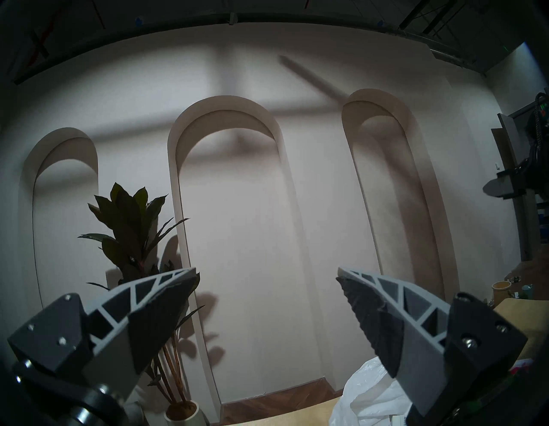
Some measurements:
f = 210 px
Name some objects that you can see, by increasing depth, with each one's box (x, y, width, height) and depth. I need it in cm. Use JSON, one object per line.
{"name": "white plastic bag", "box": [329, 357, 83, 69], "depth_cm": 30.0}
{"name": "green potted plant", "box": [79, 183, 126, 243], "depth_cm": 95.9}

